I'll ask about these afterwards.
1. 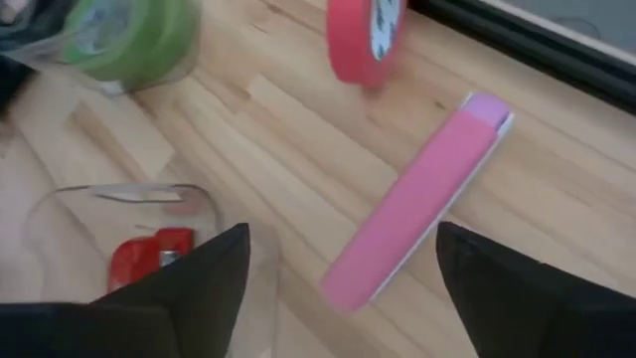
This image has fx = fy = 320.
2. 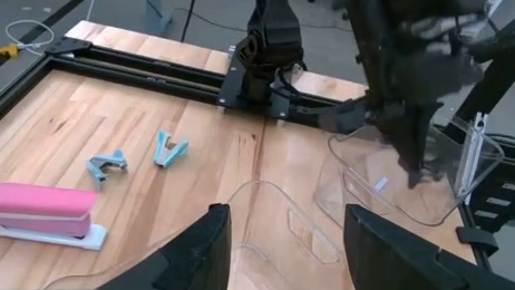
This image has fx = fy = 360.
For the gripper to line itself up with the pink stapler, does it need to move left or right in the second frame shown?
Left.
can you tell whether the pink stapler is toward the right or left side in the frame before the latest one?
Right.
